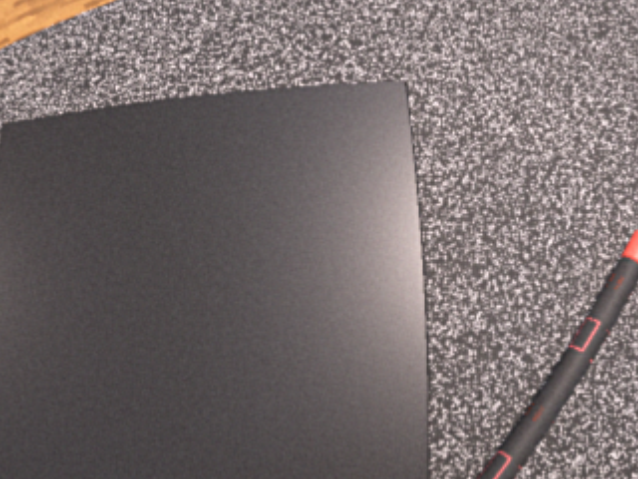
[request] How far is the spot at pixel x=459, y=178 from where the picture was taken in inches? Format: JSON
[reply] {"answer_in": 9.5}
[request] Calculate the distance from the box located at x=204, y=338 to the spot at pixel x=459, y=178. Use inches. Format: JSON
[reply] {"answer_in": 4.8}
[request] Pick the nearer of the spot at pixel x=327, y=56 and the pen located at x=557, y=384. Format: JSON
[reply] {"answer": "pen located at x=557, y=384"}
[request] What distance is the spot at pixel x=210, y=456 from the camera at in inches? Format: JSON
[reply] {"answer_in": 6.7}
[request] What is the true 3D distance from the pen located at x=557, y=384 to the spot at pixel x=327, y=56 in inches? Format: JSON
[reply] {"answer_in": 6.7}
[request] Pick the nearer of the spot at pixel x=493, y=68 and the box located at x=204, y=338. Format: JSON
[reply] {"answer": "box located at x=204, y=338"}
